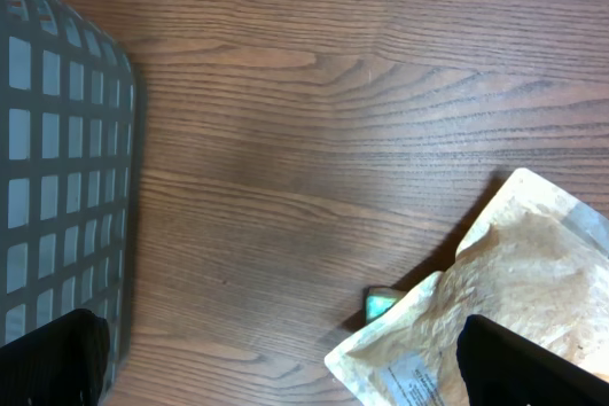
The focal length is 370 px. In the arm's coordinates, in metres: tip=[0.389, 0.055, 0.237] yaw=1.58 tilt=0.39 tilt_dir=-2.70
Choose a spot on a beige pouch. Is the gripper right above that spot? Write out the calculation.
Beige pouch: pixel (544, 274)
Going straight down, the gripper lands at: (324, 212)
Offset right in the picture ≈ 0.145 m
Offset up in the picture ≈ -0.025 m
Picture right, in the arm's axes = (cos(yaw), sin(yaw)) = (cos(1.58), sin(1.58)) = (-0.009, 1.000)
Picture up, in the arm's axes = (-sin(yaw), cos(yaw)) = (-1.000, -0.009)
Move = offset right · picture right + offset up · picture up = 0.145 · (-0.009, 1.000) + (-0.025) · (-1.000, -0.009) = (0.024, 0.145) m
Target = tip + move = (0.389, 0.055) + (0.024, 0.145) = (0.413, 0.200) m
Distance to move = √(0.024² + 0.145²) = 0.147 m
Lined up (within 0.02 m)? 0.147 ≥ 0.02, so no
